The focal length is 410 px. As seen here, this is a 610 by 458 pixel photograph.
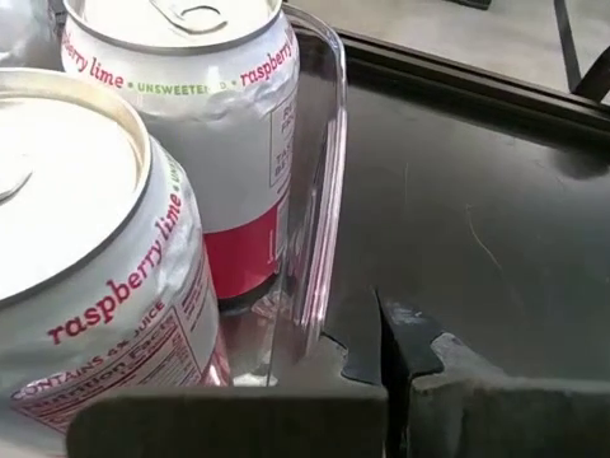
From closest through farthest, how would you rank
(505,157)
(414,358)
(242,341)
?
(414,358) < (242,341) < (505,157)

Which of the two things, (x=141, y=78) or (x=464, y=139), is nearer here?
(x=141, y=78)

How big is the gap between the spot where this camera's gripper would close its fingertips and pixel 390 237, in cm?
12.2

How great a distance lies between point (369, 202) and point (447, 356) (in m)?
0.178

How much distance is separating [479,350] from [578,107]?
0.214 meters

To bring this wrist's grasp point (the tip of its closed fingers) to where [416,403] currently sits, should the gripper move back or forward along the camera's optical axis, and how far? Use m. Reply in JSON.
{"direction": "back", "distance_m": 0.046}

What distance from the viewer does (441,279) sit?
0.211 metres

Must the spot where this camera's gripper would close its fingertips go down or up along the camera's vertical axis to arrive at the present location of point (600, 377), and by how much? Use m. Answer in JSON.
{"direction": "down", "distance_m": 0.050}

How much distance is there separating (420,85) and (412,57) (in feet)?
0.079

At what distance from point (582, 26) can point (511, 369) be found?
2.764 metres

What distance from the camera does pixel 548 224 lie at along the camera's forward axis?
238 mm

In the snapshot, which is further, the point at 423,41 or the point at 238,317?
the point at 423,41

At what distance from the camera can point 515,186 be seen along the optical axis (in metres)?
0.256

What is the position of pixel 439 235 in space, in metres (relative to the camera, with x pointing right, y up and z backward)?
(0.076, -0.004, -0.228)

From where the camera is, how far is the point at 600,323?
200mm

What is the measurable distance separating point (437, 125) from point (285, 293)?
6.77 inches

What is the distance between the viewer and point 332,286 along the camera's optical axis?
0.204 m

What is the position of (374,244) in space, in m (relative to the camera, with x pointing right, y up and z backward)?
(0.038, -0.009, -0.222)

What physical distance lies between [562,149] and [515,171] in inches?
1.97

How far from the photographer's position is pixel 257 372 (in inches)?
6.84

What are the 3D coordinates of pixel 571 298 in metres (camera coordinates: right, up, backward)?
(0.140, -0.036, -0.208)

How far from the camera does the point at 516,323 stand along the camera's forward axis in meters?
0.198

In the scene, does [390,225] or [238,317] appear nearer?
[238,317]

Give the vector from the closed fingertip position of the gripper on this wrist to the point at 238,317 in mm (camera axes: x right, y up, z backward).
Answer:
(-46, -21, -79)

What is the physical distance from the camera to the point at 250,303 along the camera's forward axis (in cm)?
19.0

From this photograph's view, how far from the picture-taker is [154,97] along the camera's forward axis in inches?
4.57

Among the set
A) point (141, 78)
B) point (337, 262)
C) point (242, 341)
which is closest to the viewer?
point (141, 78)
